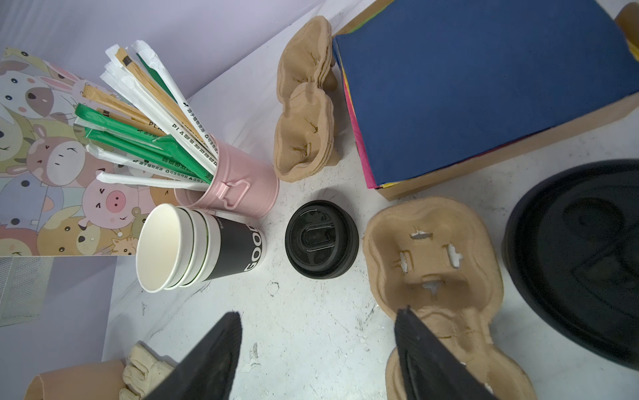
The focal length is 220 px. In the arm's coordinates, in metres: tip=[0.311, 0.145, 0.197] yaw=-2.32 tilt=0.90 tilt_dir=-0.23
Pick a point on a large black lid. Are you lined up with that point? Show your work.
Large black lid: at (580, 257)
Going straight down, the gripper lands at: (401, 290)
Gap right in the image ≈ 0.104 m
Gap up in the image ≈ 0.027 m
Image right, in the arm's axes = (cos(yaw), sin(yaw)) = (cos(-2.32), sin(-2.32)) = (-0.681, -0.732)
Image up, in the arm's axes = (-sin(yaw), cos(yaw)) = (0.732, -0.681)
Move = gap right × image right + gap up × image up = 0.104 × (-0.681, -0.732) + 0.027 × (0.732, -0.681) = (-0.051, -0.095) m
New position = tip + move = (0.311, 0.145) + (-0.051, -0.095) = (0.260, 0.050) m
Distance to move = √((-0.051)² + (-0.095)²) = 0.108 m
Lined up (within 0.02 m)? 0.108 ≥ 0.02, so no
